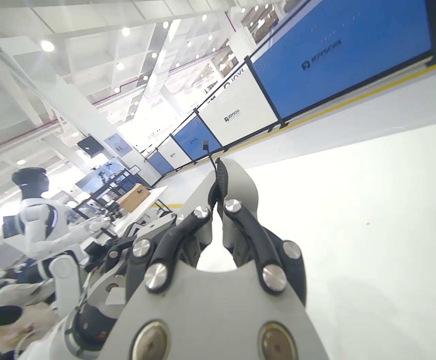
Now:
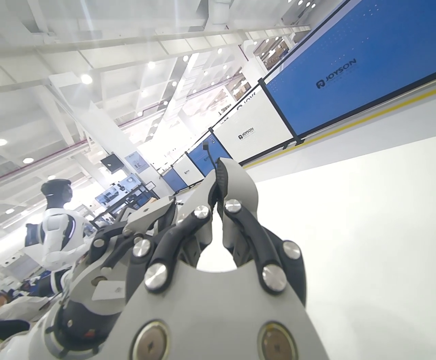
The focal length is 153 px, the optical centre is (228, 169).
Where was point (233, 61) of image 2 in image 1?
[219, 30]
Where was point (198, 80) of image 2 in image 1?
[180, 52]
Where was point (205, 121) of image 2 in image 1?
[190, 99]
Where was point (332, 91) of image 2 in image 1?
[317, 73]
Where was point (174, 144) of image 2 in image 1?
[158, 125]
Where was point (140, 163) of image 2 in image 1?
[122, 146]
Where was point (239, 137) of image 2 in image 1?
[225, 119]
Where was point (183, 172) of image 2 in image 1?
[169, 155]
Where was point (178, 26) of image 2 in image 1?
out of view
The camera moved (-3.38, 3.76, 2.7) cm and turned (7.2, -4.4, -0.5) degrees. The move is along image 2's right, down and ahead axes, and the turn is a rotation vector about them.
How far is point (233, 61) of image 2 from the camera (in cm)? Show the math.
Match in image 1: (219, 30)
Lens distortion: small
With the camera's turn undone = (219, 30) rotated by (-7.2, 4.4, 0.5) degrees = (232, 62)
Parallax in x = 232 - 233 = -1 px, too small to triangulate
Depth: about 572.0 cm
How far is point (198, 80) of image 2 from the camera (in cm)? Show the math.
Match in image 1: (180, 52)
Lens distortion: small
With the camera's turn undone = (180, 52) rotated by (-7.2, 4.4, 0.5) degrees = (197, 81)
Parallax in x = 197 - 198 = -1 px, too small to triangulate
Depth: about 559.9 cm
